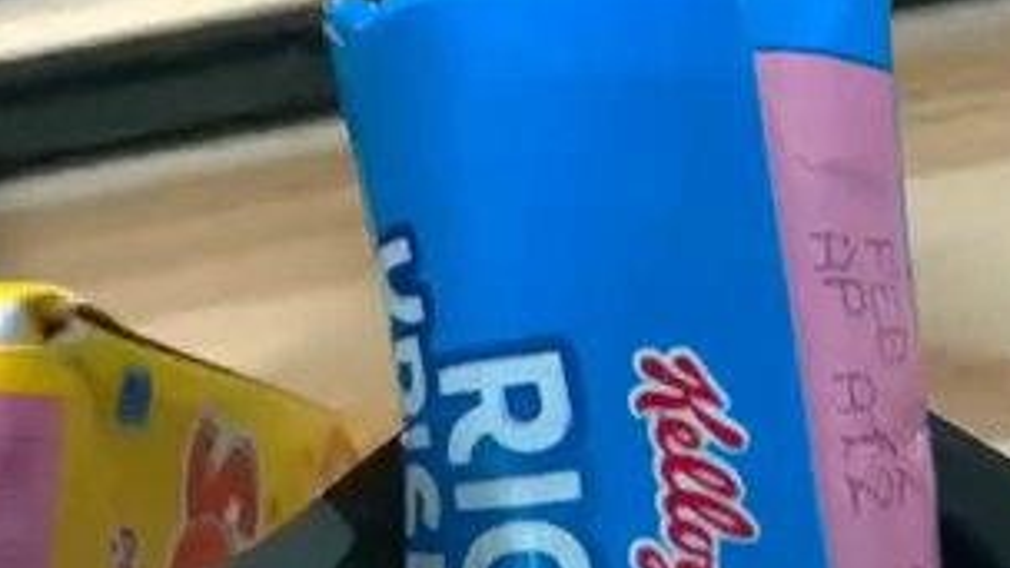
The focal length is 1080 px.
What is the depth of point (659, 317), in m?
0.061
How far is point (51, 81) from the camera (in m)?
0.221
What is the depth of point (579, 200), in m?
0.062
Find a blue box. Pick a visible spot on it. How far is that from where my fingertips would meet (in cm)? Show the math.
Where the fingertips would meet: at (681, 416), depth ~ 11.0 cm
Blue box: at (629, 350), depth ~ 6.1 cm
Ahead = object depth - fingertip depth = 6.1 - 11.0 = -4.9 cm
Right of the fingertips ~ -0.7 cm
Down from the fingertips ~ -1.2 cm
Straight-line distance = sqrt(ahead**2 + right**2 + down**2) = sqrt((-4.9)**2 + (-0.7)**2 + (-1.2)**2) = 5.1 cm
